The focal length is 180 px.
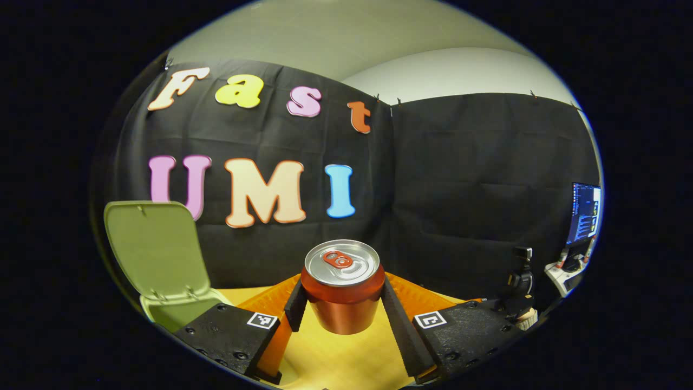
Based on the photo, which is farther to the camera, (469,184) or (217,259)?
(469,184)

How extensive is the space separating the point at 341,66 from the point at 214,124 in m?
2.026

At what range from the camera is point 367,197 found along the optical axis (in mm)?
923

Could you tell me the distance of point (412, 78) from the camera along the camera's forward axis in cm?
114.2

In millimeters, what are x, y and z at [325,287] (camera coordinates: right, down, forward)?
(-14, 68, 98)

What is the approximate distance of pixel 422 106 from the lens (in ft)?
3.100

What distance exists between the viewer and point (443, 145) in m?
0.869

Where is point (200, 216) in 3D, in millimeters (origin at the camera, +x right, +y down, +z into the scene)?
(-534, 82, 455)

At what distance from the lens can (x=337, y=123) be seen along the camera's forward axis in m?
0.861

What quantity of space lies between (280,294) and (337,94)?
1102 mm

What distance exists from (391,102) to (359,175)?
3.012ft

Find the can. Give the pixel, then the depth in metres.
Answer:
[342, 285], 0.094 metres

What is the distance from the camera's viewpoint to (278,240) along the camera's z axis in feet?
2.139

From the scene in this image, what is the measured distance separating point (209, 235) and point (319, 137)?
69.7 centimetres

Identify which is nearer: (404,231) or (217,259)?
(217,259)

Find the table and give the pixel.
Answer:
(335, 363)

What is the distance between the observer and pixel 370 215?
93.1 centimetres

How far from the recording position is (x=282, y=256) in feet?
2.152

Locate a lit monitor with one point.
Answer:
(584, 212)

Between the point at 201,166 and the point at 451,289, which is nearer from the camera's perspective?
the point at 201,166
